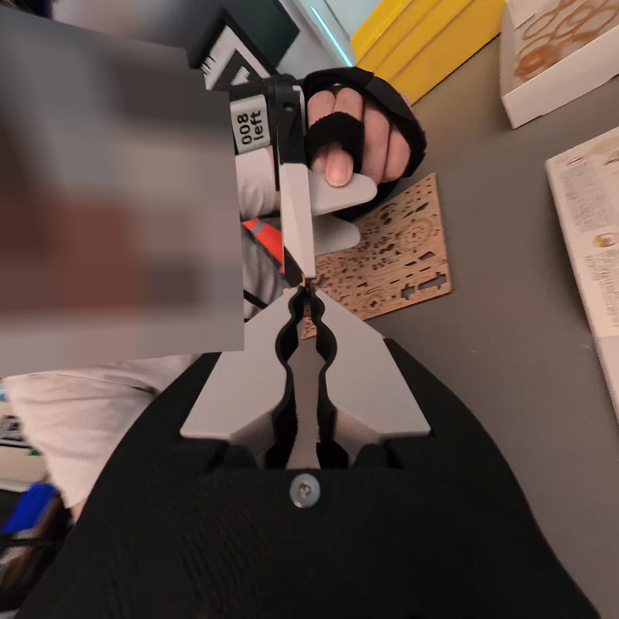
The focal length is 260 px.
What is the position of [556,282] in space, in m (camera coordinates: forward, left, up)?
(0.158, -0.150, 0.016)

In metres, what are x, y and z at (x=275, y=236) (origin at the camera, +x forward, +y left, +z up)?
(2.026, 0.263, 0.570)

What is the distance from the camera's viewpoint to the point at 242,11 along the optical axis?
99.6 centimetres

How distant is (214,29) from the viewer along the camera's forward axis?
26.80 inches

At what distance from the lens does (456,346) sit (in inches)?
7.21

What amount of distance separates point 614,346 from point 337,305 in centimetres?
13.8

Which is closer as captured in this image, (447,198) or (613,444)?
(613,444)

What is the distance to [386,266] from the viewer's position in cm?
27.3

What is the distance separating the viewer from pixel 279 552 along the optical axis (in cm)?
4.3

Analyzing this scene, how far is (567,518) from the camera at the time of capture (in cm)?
11.4

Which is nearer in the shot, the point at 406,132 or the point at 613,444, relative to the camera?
the point at 613,444

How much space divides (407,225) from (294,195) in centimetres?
18.1

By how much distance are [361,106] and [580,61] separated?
16.2 cm

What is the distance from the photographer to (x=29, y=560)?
4.231ft

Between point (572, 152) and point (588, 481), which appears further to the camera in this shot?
point (572, 152)

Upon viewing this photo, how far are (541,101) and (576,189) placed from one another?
0.107 meters

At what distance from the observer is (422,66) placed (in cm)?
35.8

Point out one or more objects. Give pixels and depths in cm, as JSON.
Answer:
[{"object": "open printed instruction booklet", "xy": [596, 234], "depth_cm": 14.0}]
